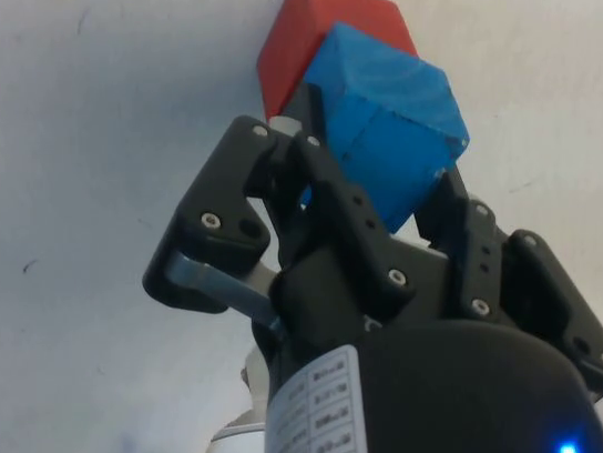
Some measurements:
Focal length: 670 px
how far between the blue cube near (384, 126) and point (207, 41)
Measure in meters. I'd say 0.123 m.
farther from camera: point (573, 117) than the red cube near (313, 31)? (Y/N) Y
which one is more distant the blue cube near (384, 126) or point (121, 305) Farther: point (121, 305)
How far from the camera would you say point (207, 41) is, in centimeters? Approximately 30.6 cm.
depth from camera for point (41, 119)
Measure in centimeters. Roughly 32.6 cm from the viewpoint.
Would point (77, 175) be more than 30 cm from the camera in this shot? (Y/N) Y
